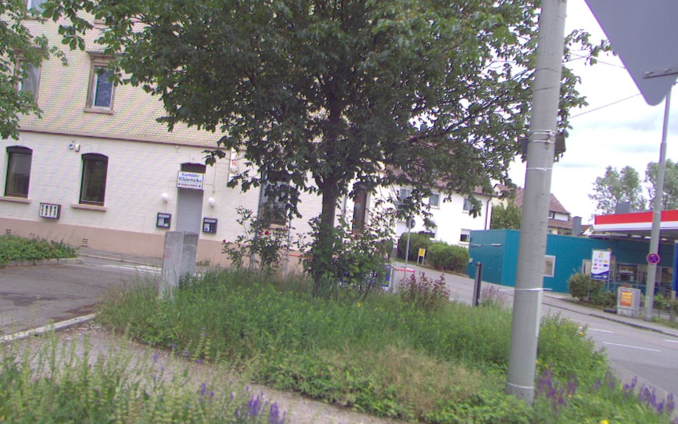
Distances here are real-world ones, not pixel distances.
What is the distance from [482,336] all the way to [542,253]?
2066 mm

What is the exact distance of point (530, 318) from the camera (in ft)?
15.2

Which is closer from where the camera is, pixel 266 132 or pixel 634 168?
pixel 266 132

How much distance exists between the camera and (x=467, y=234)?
156 ft

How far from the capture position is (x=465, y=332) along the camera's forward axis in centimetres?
647

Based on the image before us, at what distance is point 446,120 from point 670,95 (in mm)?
5561

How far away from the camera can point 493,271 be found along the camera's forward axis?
114 ft

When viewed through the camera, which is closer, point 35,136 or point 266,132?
point 266,132

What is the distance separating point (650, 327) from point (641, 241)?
60.6 feet

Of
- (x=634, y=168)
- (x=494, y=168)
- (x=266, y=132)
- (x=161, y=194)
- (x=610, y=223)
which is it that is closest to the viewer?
(x=266, y=132)

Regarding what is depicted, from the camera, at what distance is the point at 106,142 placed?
18772mm

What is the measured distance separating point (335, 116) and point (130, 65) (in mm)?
4420

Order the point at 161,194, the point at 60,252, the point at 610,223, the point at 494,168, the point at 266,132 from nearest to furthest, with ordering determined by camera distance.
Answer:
1. the point at 266,132
2. the point at 494,168
3. the point at 60,252
4. the point at 161,194
5. the point at 610,223

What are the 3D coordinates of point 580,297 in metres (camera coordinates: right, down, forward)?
(11.46, 3.93, 23.80)

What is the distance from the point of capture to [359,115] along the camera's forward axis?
809 centimetres

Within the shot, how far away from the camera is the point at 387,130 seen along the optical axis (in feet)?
22.4

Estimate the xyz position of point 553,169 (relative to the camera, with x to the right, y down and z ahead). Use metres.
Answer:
(2.00, -0.38, 4.72)

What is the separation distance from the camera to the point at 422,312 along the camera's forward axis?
663 cm

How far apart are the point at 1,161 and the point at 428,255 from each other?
2649 cm

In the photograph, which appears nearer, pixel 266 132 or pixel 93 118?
pixel 266 132

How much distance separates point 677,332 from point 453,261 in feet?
54.2

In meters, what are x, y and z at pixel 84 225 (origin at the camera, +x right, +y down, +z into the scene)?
(-9.59, 0.48, 18.70)

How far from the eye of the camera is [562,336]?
6782 mm
